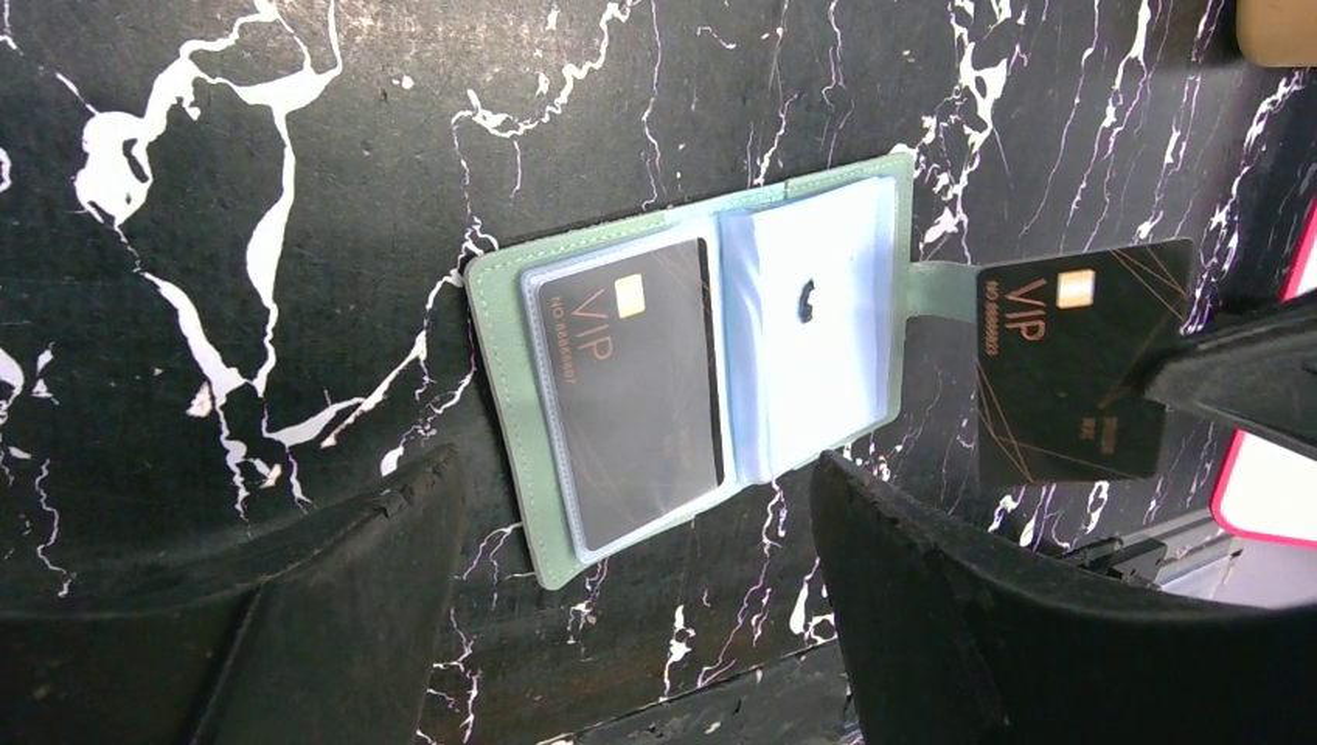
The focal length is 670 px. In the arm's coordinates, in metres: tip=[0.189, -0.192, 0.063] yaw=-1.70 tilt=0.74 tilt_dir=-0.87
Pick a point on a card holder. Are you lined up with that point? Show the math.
Card holder: pixel (816, 228)
Where the gripper would land if lowered straight down: (558, 399)
Gap right in the picture ≈ 0.085 m
Gap up in the picture ≈ 0.040 m
Picture right, in the arm's axes = (cos(yaw), sin(yaw)) = (cos(-1.70), sin(-1.70)) = (-0.129, -0.992)
Picture up, in the arm's axes = (-sin(yaw), cos(yaw)) = (0.992, -0.129)
Move = gap right × picture right + gap up × picture up = 0.085 × (-0.129, -0.992) + 0.040 × (0.992, -0.129) = (0.029, -0.089) m
Target = tip + move = (0.189, -0.192) + (0.029, -0.089) = (0.218, -0.281) m
Length of the move = √(0.029² + (-0.089)²) = 0.094 m
Lined up (within 0.02 m)? 0.094 ≥ 0.02, so no
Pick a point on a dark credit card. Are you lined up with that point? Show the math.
Dark credit card: pixel (1081, 314)
Where the gripper would land if lowered straight down: (558, 399)
Gap right in the picture ≈ 0.135 m
Gap up in the picture ≈ 0.021 m
Picture right, in the arm's axes = (cos(yaw), sin(yaw)) = (cos(-1.70), sin(-1.70)) = (-0.129, -0.992)
Picture up, in the arm's axes = (-sin(yaw), cos(yaw)) = (0.992, -0.129)
Move = gap right × picture right + gap up × picture up = 0.135 × (-0.129, -0.992) + 0.021 × (0.992, -0.129) = (0.003, -0.137) m
Target = tip + move = (0.189, -0.192) + (0.003, -0.137) = (0.192, -0.329) m
Length of the move = √(0.003² + (-0.137)²) = 0.137 m
Lined up (within 0.02 m)? 0.137 ≥ 0.02, so no
